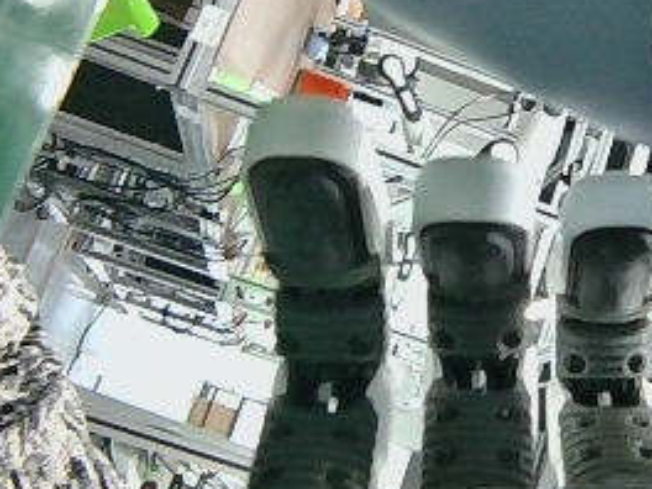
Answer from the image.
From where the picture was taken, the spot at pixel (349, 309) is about 19 cm away.
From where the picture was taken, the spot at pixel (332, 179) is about 18 cm away.
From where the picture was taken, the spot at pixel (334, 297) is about 19 cm away.
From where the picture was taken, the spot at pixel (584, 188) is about 20 cm away.
